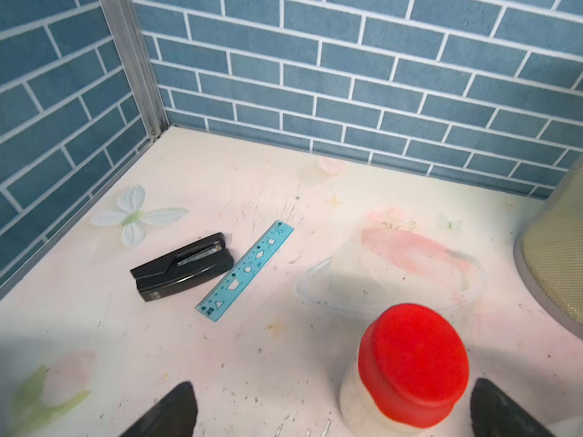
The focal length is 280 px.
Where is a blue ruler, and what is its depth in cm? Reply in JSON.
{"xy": [245, 271], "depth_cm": 35.4}
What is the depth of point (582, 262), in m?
0.323
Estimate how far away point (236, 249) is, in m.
0.373
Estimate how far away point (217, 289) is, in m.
0.334
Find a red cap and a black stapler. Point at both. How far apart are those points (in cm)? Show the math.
Red cap: pixel (413, 368), depth ≈ 17.6 cm
Black stapler: pixel (183, 266), depth ≈ 32.1 cm
Gap across the image ≈ 22.6 cm
Depth gap = 32.1 - 17.6 = 14.5 cm
Distance = √(gap across the image² + depth gap²) = √(22.6² + 14.5²) = 26.9 cm
